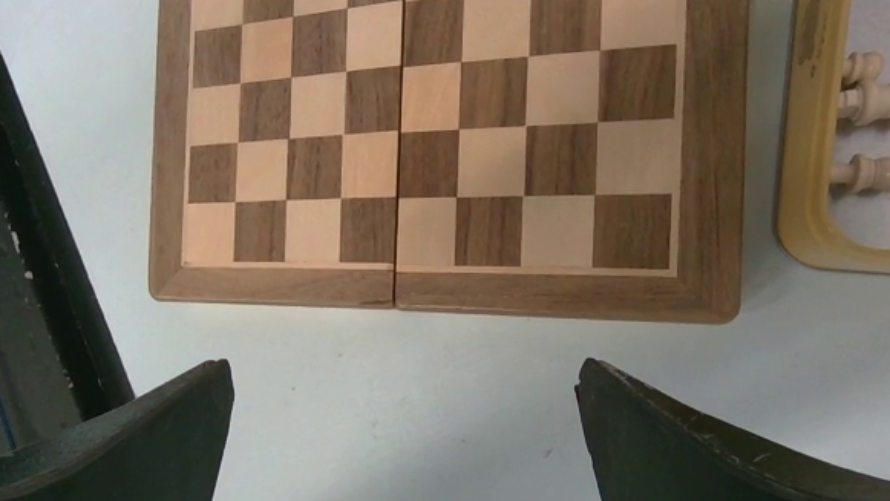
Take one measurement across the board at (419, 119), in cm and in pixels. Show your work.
Real span ≈ 28.2 cm
Edges: (156, 113), (744, 128)
Span in pixels = √((744 - 156)² + (128 - 113)²) = 588 px
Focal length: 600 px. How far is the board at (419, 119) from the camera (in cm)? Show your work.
Distance = focal length × real span / span in pixels = 600 × 28.2 / 588 = 28.8 cm
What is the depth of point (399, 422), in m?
0.302
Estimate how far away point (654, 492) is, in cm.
10.4
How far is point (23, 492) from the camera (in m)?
0.071
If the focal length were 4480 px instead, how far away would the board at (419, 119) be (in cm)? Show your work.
Distance = focal length × real span / span in pixels = 4480 × 28.2 / 588 = 214.9 cm
